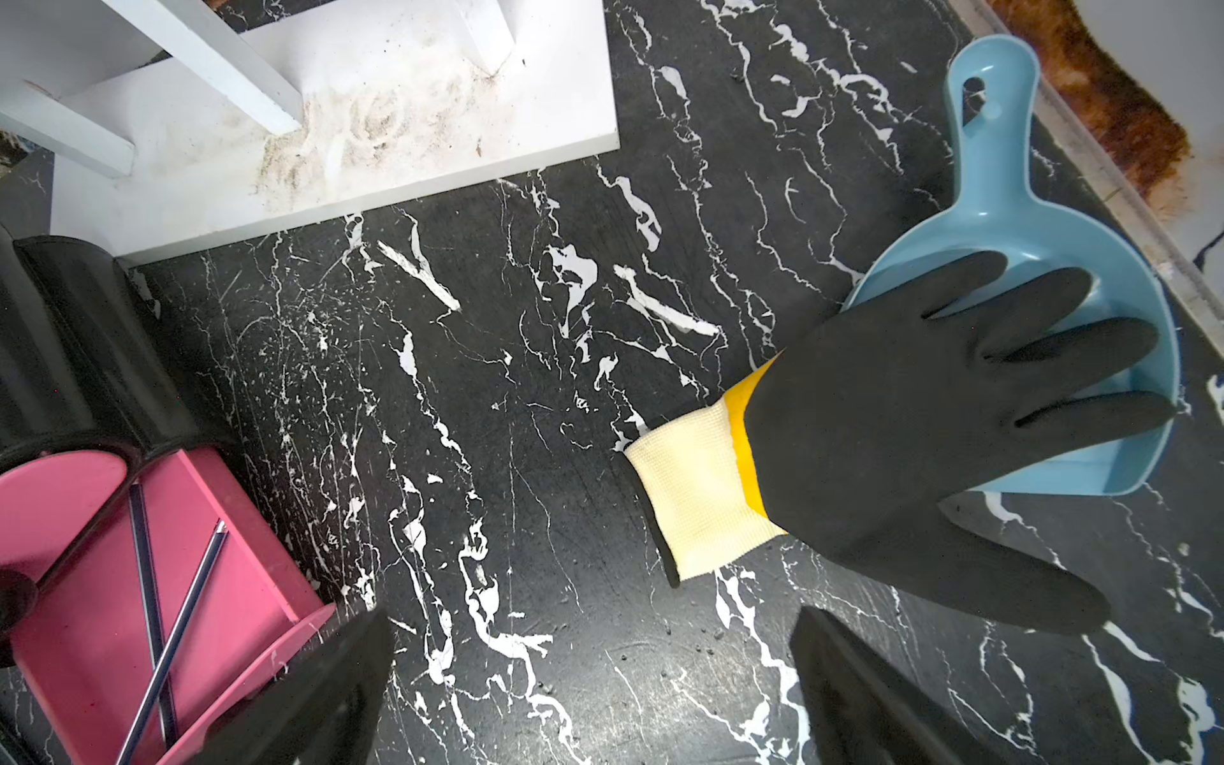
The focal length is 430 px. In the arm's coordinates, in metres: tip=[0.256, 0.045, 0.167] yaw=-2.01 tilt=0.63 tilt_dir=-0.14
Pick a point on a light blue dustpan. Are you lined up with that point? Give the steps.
Light blue dustpan: pixel (1047, 237)
Where the gripper would land if it went straight down: (650, 525)
Error right in the image: about 0.191 m
Error up in the image: about 0.134 m
Image right, in the arm's axes = (cos(yaw), sin(yaw)) = (cos(-2.01), sin(-2.01)) = (-0.425, -0.905)
Image up, in the arm's axes = (-sin(yaw), cos(yaw)) = (0.905, -0.425)
Move = error right * image right + error up * image up = 0.191 * (-0.425, -0.905) + 0.134 * (0.905, -0.425) = (0.040, -0.230) m
Target = tip + move = (0.256, 0.045) + (0.040, -0.230) = (0.296, -0.185) m
Length of the move = sqrt(0.040^2 + (-0.230)^2) = 0.233 m
Lined up (within 0.02 m)? 0.233 >= 0.02, so no
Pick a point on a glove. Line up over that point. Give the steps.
Glove: pixel (911, 402)
Where the gripper would land if it went straight down: (650, 525)
Error right in the image: about 0.124 m
Error up in the image: about 0.060 m
Image right, in the arm's axes = (cos(yaw), sin(yaw)) = (cos(-2.01), sin(-2.01)) = (-0.425, -0.905)
Image up, in the arm's axes = (-sin(yaw), cos(yaw)) = (0.905, -0.425)
Move = error right * image right + error up * image up = 0.124 * (-0.425, -0.905) + 0.060 * (0.905, -0.425) = (0.002, -0.138) m
Target = tip + move = (0.256, 0.045) + (0.002, -0.138) = (0.258, -0.093) m
Length of the move = sqrt(0.002^2 + (-0.138)^2) = 0.138 m
Lined up before moving (within 0.02 m)? 0.138 >= 0.02, so no
